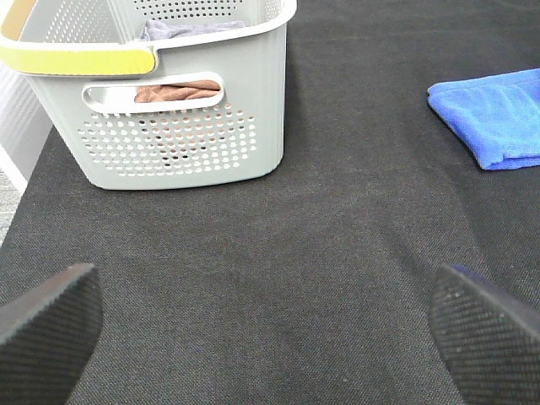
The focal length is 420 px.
Input: How much distance separates the camera from the spot at (413, 186) (mm)?
Output: 429
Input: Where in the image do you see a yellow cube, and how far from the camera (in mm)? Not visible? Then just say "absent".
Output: absent
Input: Give a pixel on any towel, and its distance along the optical axis in mm. Not visible? Then just say "absent".
Output: (493, 113), 465 millimetres
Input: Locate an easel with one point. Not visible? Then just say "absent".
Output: absent
